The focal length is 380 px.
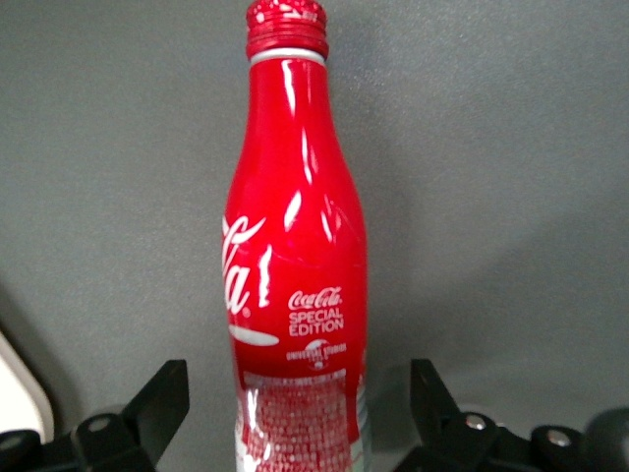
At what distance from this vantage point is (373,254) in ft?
0.536

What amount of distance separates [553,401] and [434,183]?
0.106 m

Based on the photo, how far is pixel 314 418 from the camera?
0.119 metres

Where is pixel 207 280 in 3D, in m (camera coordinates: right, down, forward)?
(-0.051, 0.020, 0.174)

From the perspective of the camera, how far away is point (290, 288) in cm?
11.3

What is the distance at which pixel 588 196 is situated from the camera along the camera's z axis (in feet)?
0.496

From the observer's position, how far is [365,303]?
13.0 centimetres

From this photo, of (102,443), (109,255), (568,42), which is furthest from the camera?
(109,255)

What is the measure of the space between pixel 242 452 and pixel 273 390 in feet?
0.098

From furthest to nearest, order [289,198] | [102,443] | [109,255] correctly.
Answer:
[109,255] → [289,198] → [102,443]

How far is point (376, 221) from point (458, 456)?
0.322 ft

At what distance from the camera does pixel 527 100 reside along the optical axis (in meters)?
0.151

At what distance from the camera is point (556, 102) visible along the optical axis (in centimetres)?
14.9

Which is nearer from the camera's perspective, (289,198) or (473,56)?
(289,198)

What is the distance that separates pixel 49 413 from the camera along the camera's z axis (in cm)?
18.4

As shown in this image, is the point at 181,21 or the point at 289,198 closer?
the point at 289,198

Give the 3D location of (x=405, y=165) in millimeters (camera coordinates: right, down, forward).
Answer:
(36, -30, 159)

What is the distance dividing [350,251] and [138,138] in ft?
0.384

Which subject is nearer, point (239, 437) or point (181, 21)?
point (239, 437)

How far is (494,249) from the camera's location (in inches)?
6.20

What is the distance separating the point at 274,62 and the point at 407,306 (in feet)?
0.359

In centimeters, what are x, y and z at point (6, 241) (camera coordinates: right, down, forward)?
(-15.4, 0.2, 18.5)

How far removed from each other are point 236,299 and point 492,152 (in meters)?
0.116
